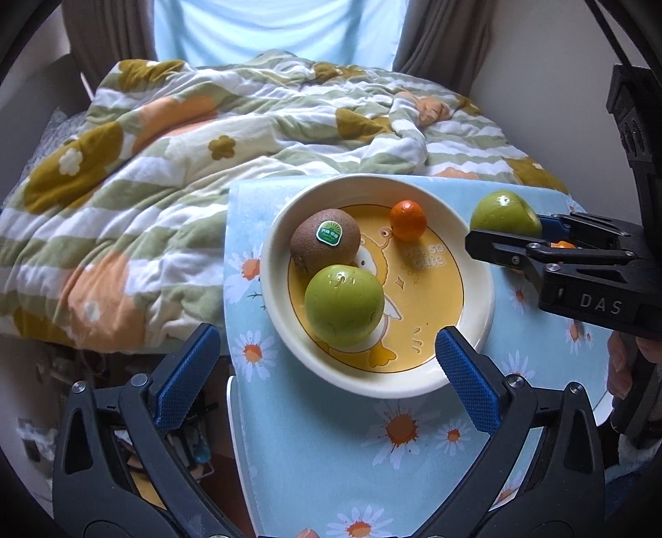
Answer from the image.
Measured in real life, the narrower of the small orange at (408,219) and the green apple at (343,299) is the small orange.
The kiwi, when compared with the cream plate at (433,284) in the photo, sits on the left.
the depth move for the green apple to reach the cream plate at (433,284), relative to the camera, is farther
